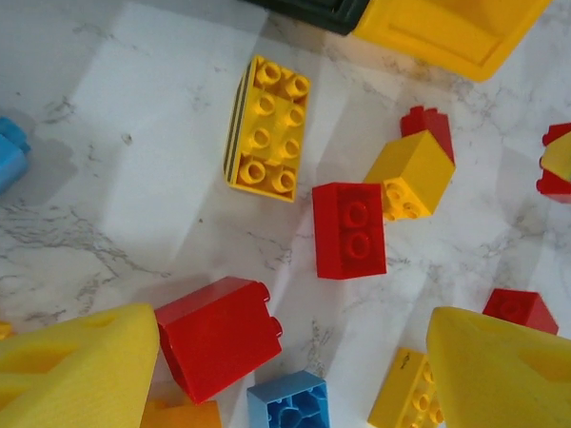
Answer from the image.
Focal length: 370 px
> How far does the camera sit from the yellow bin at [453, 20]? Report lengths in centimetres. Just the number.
20.9
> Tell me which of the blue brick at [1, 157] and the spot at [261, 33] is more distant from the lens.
spot at [261, 33]
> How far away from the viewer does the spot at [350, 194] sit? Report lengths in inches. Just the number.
7.5
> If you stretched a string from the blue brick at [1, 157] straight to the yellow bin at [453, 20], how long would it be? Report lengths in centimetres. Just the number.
22.6
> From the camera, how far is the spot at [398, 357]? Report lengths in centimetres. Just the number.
22.3
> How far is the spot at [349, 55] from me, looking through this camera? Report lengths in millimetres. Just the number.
227
